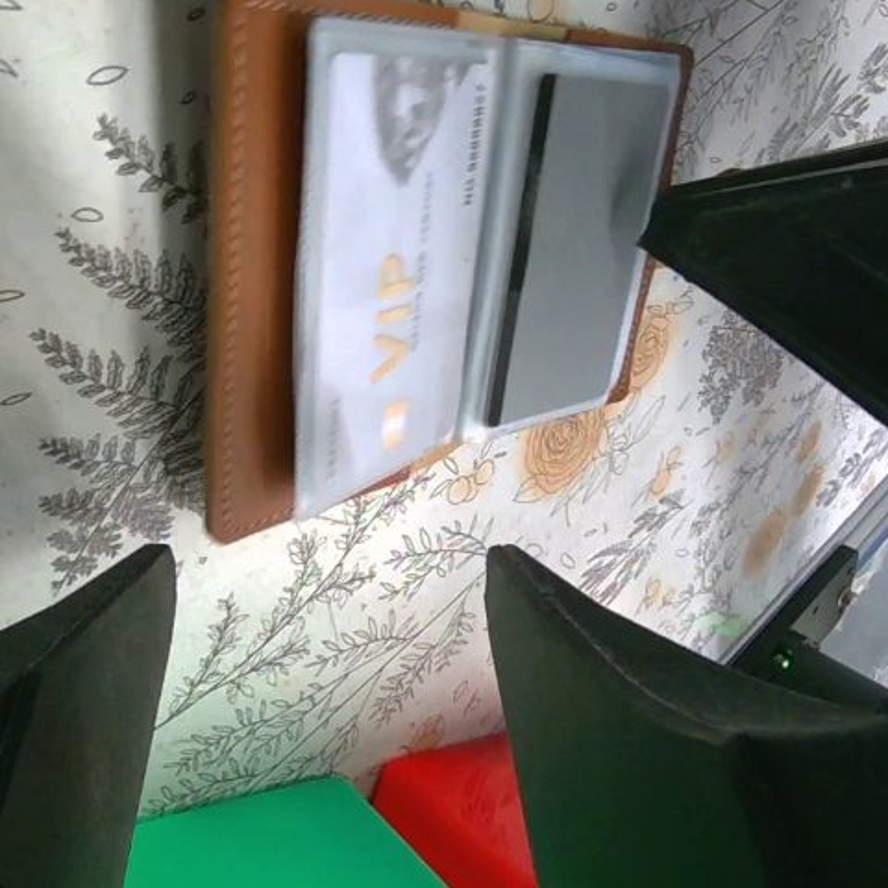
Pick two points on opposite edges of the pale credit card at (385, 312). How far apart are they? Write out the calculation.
Physical size: about 8.8 cm
Edges: (371, 483), (407, 56)
Apparent size = sqrt((407 - 371)^2 + (483 - 56)^2) = 429 px
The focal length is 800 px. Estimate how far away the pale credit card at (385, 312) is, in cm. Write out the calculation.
Depth = focal length * physical size / apparent size = 800 * 8.8 / 429 = 16.4 cm
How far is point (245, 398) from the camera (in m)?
0.154
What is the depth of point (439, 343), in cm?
18.2
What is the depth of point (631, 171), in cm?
20.7
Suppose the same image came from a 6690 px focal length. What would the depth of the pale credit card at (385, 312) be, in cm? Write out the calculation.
Depth = focal length * physical size / apparent size = 6690 * 8.8 / 429 = 137.2 cm
